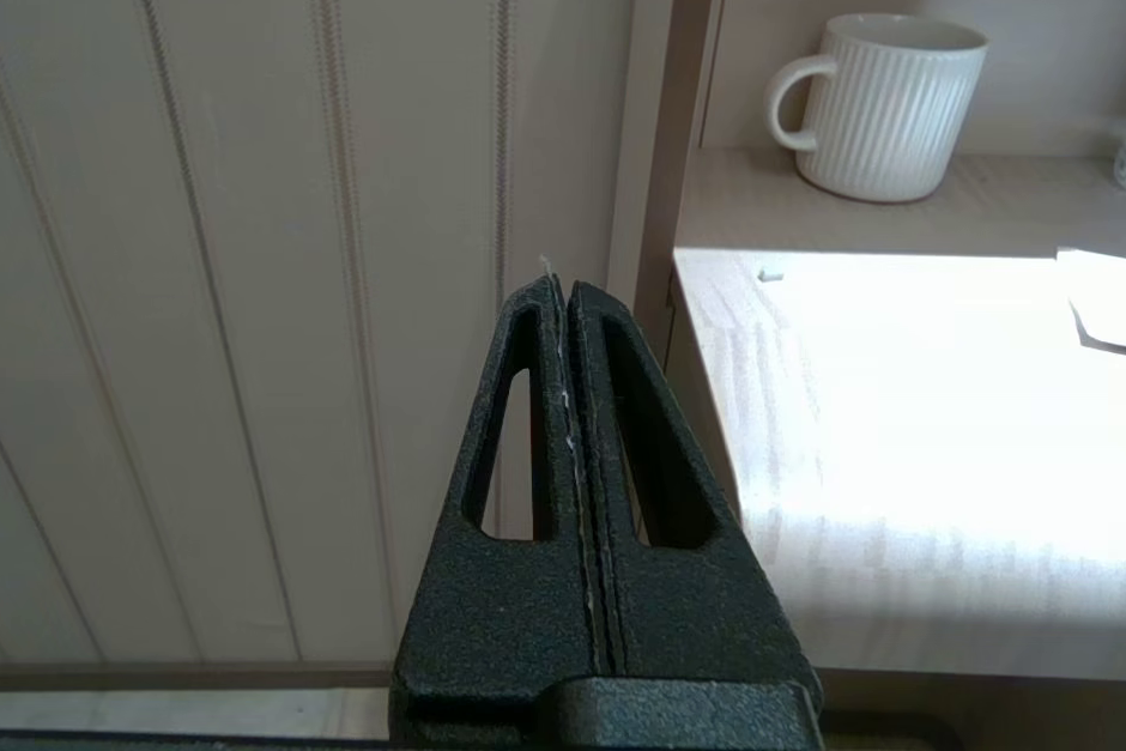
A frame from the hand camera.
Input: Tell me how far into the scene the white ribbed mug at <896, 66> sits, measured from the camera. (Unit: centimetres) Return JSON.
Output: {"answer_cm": 46.3}
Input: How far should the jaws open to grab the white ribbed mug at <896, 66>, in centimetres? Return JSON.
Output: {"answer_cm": 11.5}
